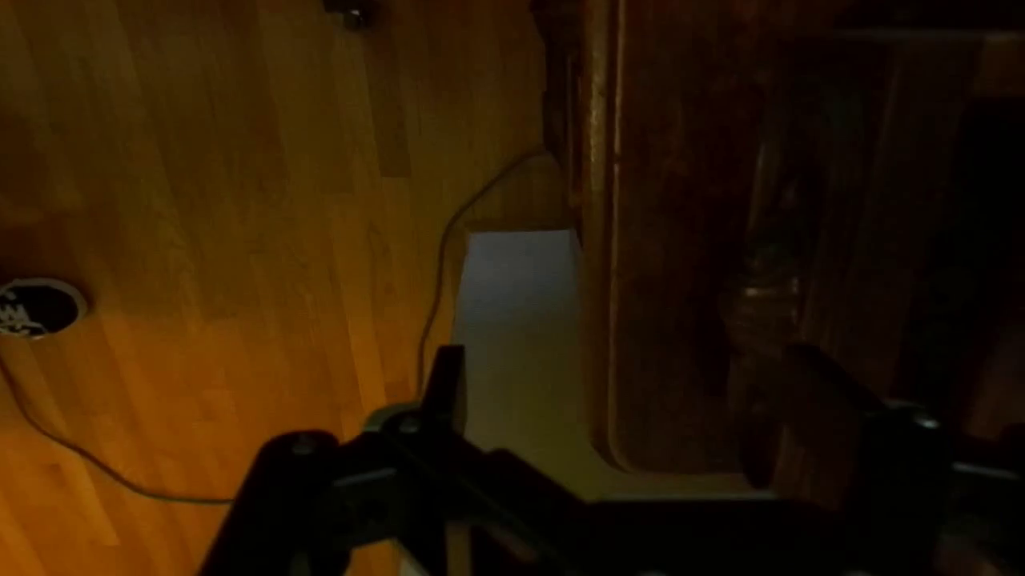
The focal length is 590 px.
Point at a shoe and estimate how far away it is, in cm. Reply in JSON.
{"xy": [44, 305], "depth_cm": 117.1}
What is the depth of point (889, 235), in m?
0.164
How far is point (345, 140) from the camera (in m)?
1.060
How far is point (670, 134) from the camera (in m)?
0.231
